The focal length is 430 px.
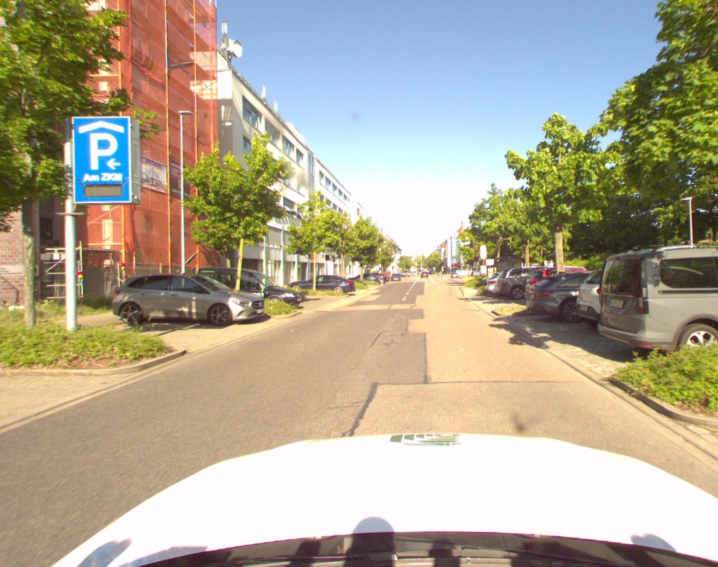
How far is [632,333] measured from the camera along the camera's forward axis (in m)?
6.03

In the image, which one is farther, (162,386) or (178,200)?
(178,200)

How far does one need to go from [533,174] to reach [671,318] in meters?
9.22

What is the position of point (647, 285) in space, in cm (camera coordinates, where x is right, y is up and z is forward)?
(434, -3, 585)

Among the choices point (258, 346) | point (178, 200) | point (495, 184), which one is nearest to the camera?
point (258, 346)

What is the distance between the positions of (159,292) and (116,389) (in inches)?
312

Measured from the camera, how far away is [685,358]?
4.60 meters

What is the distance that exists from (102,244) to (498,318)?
19.3 meters

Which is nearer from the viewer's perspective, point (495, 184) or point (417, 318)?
point (417, 318)

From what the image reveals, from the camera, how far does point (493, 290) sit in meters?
23.1

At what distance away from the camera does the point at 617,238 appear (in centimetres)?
3832

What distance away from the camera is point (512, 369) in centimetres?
634

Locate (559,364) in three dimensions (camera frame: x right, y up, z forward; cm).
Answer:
(330, -131, 661)

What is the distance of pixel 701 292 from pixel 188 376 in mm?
7832

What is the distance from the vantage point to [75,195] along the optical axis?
831 centimetres

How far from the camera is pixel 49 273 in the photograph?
1978cm

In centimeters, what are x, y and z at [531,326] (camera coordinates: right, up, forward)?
(458, -113, 1074)

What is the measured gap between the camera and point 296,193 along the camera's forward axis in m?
54.7

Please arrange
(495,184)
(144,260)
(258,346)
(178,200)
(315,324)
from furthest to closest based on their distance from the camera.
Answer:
1. (495,184)
2. (144,260)
3. (178,200)
4. (315,324)
5. (258,346)

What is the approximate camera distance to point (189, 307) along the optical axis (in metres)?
13.7

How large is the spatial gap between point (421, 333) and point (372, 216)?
138 feet

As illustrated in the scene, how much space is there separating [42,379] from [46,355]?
2.79ft

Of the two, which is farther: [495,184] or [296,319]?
[495,184]
